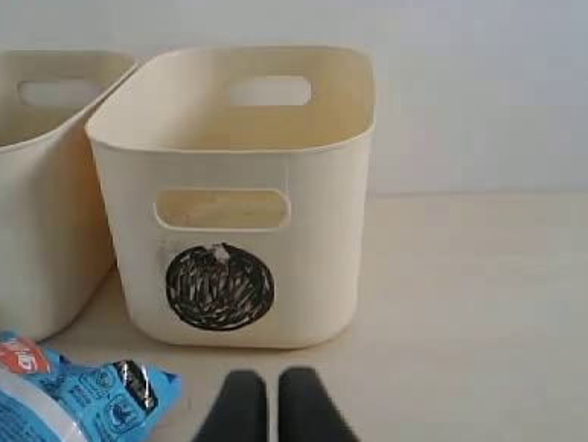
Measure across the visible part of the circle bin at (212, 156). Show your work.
Physical size: about 15.7 cm
Edge pixels: (104, 198), (364, 198)
Size in pixels = 364 - 104 = 260 px
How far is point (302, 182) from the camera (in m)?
0.42
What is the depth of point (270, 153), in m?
0.41
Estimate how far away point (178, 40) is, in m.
0.64
